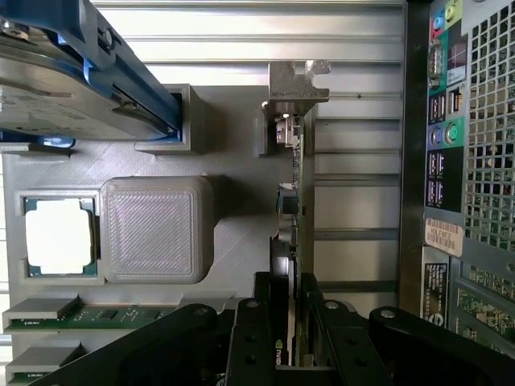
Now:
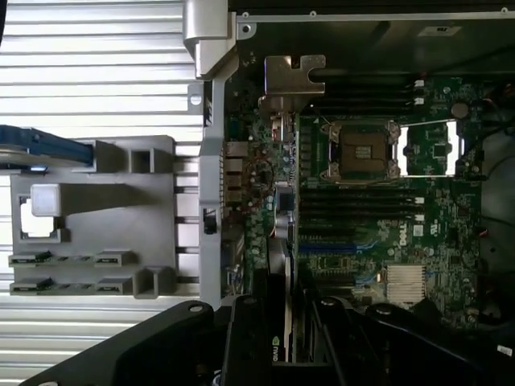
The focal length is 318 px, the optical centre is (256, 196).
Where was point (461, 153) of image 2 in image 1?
out of view
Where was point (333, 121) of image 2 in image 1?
out of view
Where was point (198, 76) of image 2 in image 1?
out of view
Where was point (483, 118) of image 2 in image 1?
out of view
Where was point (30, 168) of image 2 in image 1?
[44, 141]
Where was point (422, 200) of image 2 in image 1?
out of view
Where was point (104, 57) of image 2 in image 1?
out of view
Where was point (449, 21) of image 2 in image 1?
out of view
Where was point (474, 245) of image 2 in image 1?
out of view
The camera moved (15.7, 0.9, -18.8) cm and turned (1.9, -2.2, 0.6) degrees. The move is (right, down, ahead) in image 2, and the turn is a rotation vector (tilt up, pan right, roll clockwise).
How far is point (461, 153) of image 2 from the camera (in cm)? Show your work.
In image 1: out of view, so can't triangulate
Estimated depth ≈ 32.0 cm
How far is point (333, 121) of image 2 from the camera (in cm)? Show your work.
In image 1: out of view, so can't triangulate
Estimated depth ≈ 38.0 cm
